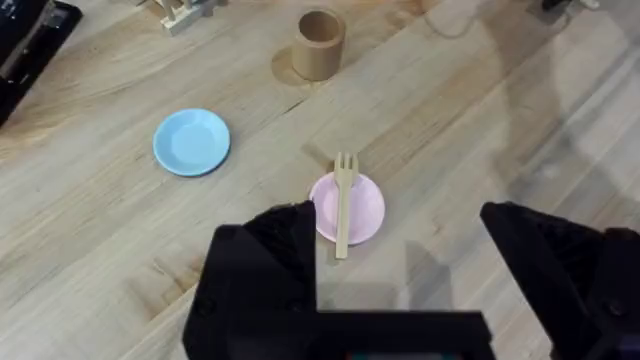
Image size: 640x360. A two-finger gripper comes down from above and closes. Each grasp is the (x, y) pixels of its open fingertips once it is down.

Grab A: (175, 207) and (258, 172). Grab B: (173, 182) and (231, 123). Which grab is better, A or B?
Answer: B

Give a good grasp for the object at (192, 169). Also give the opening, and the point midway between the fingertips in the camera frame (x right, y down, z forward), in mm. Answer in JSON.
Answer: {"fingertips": [[153, 163], [231, 127]], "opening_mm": 90, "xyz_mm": [-133, -42, 393]}

